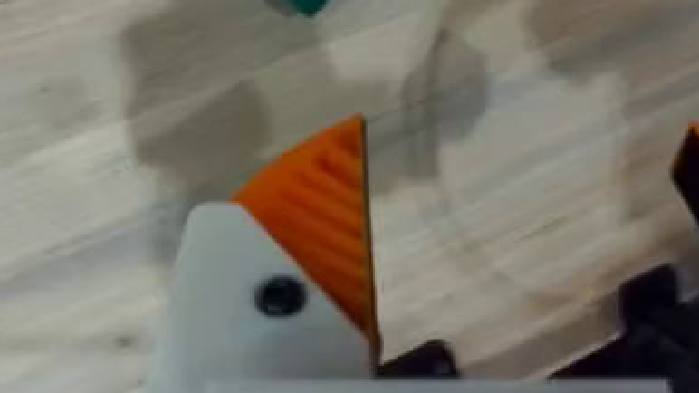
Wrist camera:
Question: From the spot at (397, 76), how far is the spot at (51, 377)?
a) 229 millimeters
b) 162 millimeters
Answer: a)

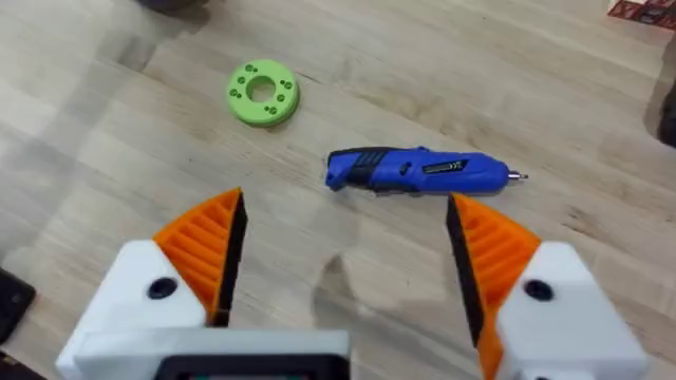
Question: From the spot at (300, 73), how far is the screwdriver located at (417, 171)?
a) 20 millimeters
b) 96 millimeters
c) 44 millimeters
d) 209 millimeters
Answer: d)

